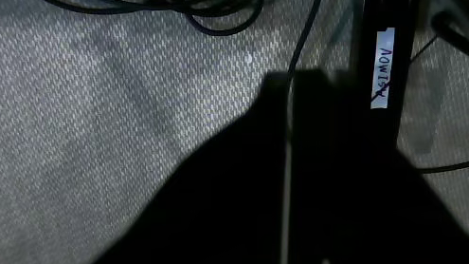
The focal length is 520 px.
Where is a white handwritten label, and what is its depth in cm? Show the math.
Location: (382, 66)
Edges: (379, 108), (386, 29)
Size in pixels = sqrt((386 - 379)**2 + (108 - 29)**2) = 79 px
True size ~ 9.8 cm
Distance = focal length * true size / size in pixels = 520 * 9.8 / 79 = 64.5 cm
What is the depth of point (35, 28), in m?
0.595
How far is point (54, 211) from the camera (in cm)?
75.1
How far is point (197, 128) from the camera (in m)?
0.688
